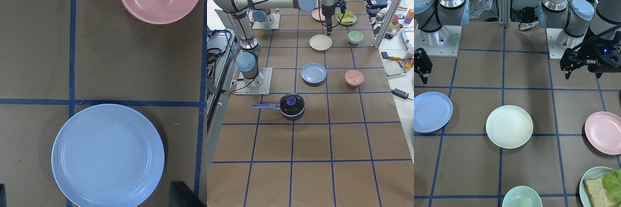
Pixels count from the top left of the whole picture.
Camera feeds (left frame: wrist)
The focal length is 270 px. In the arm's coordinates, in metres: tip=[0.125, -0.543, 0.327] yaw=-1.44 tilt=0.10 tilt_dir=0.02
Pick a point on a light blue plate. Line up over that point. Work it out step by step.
Light blue plate: pixel (107, 159)
Where the gripper would land: (72, 123)
Gap right in the image ≈ 0.064 m
Gap up in the image ≈ -0.070 m
Image right, in the arm's axes = (cos(yaw), sin(yaw)) = (cos(-1.44), sin(-1.44)) = (0.130, -0.991)
Image up, in the arm's axes = (-sin(yaw), cos(yaw)) = (0.991, 0.130)
Move = gap right × image right + gap up × image up = 0.064 × (0.130, -0.991) + (-0.070) × (0.991, 0.130) = (-0.061, -0.073) m
Goal = tip + move = (0.125, -0.543) + (-0.061, -0.073) = (0.064, -0.616) m
Length of the move = √((-0.061)² + (-0.073)²) = 0.095 m
Lined up before moving (within 0.02 m)? 0.095 ≥ 0.02, so no
